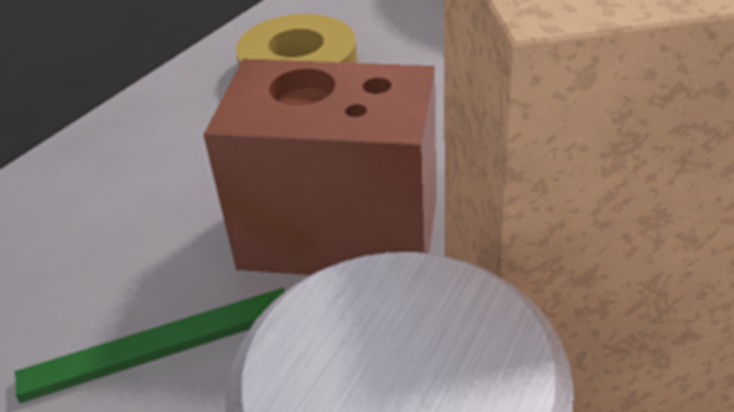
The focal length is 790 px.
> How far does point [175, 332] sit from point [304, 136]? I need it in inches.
3.7 inches.
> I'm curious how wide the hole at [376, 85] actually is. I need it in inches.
0.5 inches.
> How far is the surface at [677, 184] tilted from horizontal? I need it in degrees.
90 deg.
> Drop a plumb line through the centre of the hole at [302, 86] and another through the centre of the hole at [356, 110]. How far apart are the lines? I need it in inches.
1.1 inches.
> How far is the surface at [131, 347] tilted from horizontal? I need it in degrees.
0 deg.
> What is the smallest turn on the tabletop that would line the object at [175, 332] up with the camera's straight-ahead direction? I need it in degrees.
74 deg.
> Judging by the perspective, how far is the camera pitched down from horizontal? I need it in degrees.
42 deg.
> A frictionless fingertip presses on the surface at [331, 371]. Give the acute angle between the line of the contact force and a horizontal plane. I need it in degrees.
90 deg.
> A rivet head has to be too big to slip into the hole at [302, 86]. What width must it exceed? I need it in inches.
1.0 inches.
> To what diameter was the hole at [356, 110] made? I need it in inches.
0.3 inches.
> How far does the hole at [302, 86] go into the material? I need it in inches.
0.4 inches.
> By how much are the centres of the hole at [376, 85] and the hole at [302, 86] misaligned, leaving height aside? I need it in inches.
1.2 inches.
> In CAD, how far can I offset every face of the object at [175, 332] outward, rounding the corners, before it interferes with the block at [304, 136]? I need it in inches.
0.5 inches.
